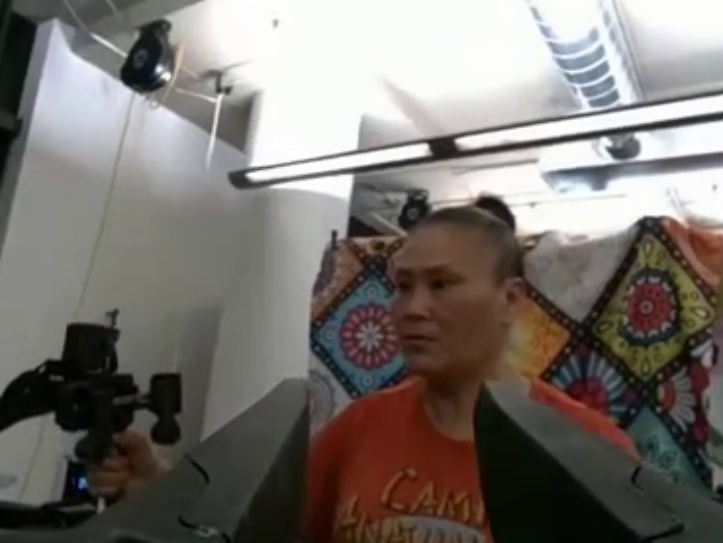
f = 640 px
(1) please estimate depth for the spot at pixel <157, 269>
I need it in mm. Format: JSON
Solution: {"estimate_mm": 3440}
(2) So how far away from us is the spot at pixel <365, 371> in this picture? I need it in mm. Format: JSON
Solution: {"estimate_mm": 2261}
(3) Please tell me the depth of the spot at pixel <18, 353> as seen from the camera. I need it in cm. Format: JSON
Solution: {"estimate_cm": 283.4}
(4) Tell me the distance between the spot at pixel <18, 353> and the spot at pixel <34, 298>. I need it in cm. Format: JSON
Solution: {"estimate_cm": 26.1}
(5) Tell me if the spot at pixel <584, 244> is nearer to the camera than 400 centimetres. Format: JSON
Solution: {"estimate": true}
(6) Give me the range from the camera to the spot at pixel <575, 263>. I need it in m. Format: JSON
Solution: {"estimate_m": 1.892}
